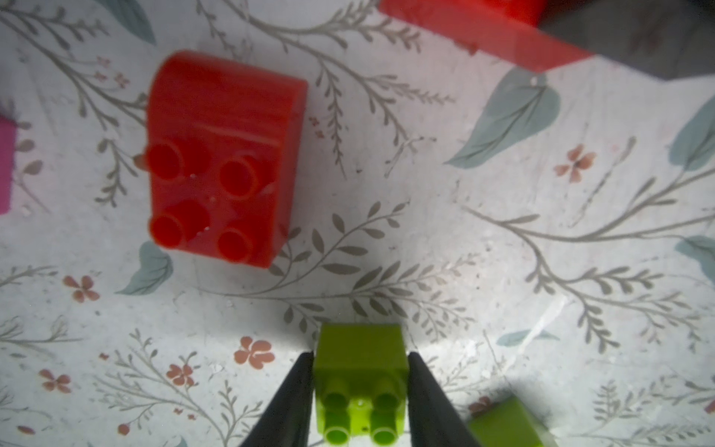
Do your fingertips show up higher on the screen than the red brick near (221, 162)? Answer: no
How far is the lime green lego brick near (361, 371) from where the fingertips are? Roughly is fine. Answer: 15 mm
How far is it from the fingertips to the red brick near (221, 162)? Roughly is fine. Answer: 80 mm
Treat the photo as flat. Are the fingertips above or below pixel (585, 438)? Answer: above
